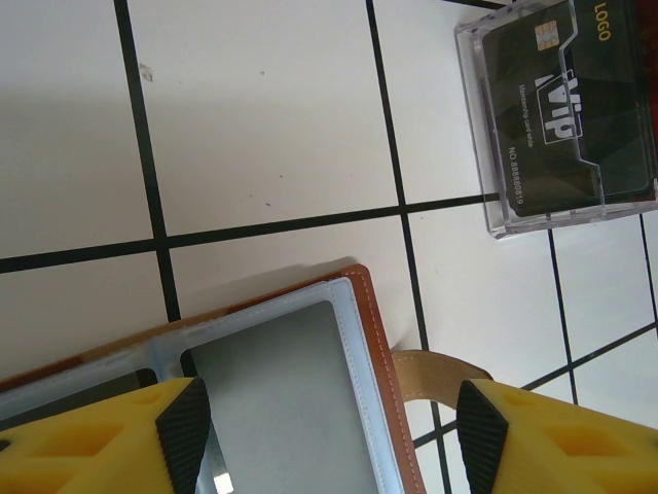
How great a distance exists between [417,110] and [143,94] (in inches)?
4.52

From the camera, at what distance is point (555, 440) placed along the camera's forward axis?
0.227 ft

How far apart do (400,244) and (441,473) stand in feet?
0.339

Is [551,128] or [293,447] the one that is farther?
[551,128]

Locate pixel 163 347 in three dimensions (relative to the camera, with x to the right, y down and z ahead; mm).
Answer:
(-48, 29, 118)

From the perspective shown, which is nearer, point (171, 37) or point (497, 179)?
point (171, 37)

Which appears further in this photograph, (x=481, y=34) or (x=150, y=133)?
(x=481, y=34)

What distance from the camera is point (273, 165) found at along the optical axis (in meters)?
0.151

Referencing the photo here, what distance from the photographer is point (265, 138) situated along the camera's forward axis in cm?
15.0

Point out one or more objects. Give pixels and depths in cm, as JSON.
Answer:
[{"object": "open card holder", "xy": [272, 381], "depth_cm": 13.3}]

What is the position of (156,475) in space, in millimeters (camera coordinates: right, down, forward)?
(-29, 39, 69)

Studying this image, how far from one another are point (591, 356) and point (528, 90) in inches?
6.22

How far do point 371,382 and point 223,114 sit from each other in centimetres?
11.1

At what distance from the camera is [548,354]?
218 mm

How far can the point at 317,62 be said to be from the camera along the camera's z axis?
0.530ft

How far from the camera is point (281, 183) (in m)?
0.151

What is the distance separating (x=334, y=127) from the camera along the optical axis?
16.4cm

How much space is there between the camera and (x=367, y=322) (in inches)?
6.16
